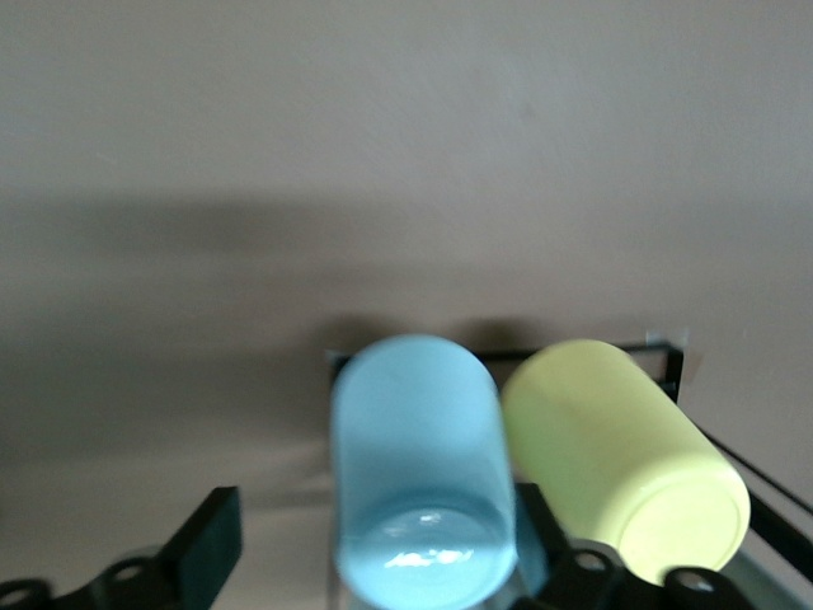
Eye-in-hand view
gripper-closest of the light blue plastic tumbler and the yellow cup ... light blue plastic tumbler
